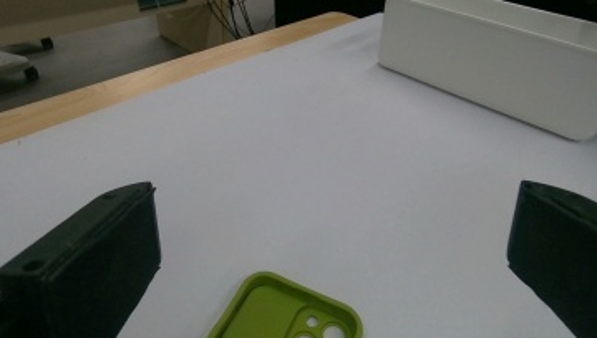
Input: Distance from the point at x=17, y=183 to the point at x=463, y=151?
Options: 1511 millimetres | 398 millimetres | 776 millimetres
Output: 398 millimetres
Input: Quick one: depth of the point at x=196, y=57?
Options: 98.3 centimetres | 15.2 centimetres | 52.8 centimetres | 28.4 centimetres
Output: 52.8 centimetres
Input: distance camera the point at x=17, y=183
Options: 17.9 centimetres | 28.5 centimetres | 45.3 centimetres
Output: 28.5 centimetres
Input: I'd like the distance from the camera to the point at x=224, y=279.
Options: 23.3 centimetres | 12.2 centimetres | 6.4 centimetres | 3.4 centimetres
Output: 23.3 centimetres
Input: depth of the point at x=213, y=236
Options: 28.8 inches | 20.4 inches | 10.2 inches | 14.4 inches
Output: 10.2 inches
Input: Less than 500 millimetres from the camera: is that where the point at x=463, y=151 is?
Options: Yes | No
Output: Yes
